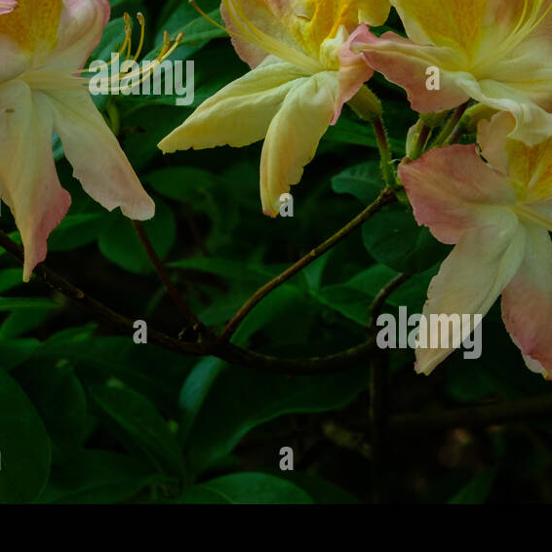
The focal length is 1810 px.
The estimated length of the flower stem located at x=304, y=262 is 4 centimeters.
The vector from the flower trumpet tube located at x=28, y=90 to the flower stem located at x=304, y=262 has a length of 6 centimeters.
